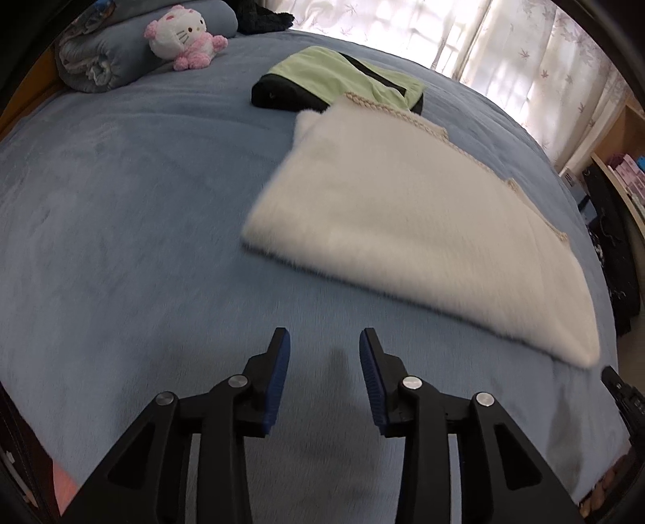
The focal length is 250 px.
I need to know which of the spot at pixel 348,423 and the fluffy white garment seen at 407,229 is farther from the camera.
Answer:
the fluffy white garment seen at 407,229
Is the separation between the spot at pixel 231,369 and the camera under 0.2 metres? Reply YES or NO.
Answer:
YES
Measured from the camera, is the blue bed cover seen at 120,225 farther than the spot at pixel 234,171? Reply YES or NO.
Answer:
NO
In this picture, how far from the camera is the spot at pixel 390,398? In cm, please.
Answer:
about 7.3 centimetres
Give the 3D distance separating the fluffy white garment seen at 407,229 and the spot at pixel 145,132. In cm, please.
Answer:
about 35.8 centimetres
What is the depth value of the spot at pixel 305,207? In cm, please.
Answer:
about 19.1 centimetres
